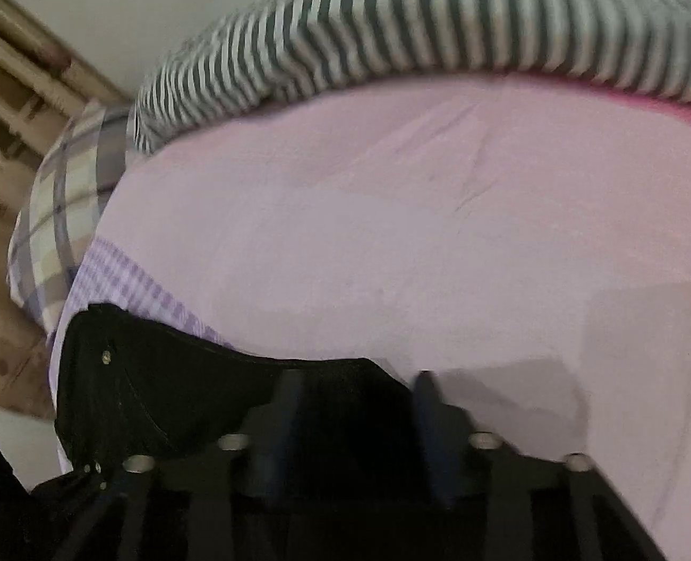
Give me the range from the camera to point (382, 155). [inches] 7.3 in
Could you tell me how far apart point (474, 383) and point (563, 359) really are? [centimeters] 3.8 cm
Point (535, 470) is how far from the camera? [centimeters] 6.0 cm
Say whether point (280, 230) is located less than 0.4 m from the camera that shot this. yes
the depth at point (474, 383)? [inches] 4.6 in
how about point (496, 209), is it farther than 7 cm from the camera yes
